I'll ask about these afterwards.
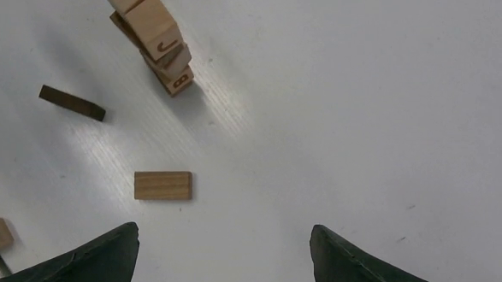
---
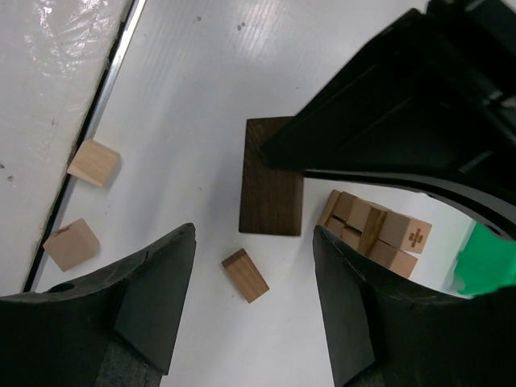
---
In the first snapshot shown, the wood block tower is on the left.
